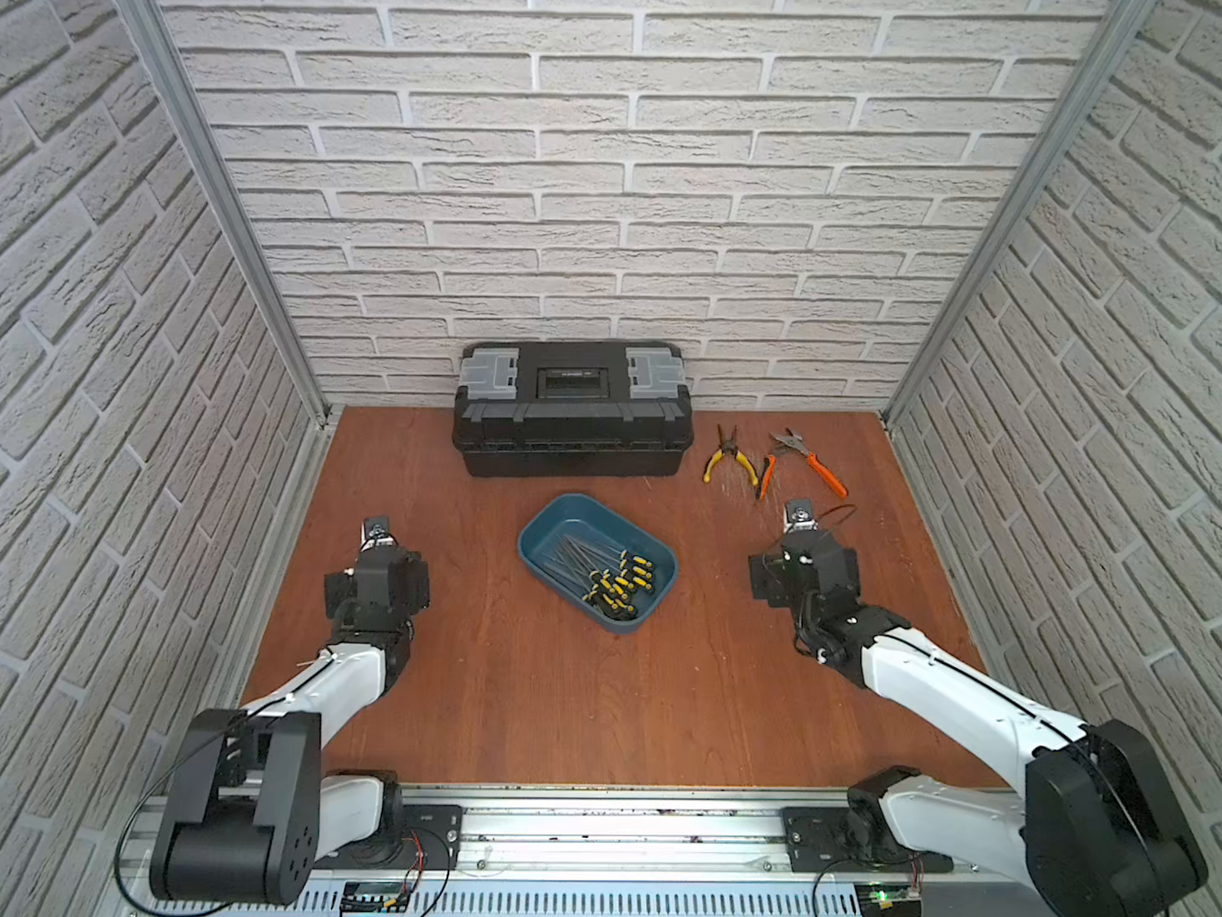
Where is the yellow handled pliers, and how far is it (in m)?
(730, 446), 1.180 m
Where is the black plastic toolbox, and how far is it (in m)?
(522, 409), 0.994 m
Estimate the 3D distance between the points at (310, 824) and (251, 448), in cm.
73.6
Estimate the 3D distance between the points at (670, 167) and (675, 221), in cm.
8.8
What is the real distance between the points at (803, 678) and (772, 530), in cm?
26.0
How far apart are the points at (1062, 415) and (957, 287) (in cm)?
30.4
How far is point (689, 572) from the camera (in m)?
1.00
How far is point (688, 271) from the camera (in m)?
1.02
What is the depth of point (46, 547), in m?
0.62
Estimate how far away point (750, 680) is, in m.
0.89
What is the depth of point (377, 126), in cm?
84.9
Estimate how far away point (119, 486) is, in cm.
72.5
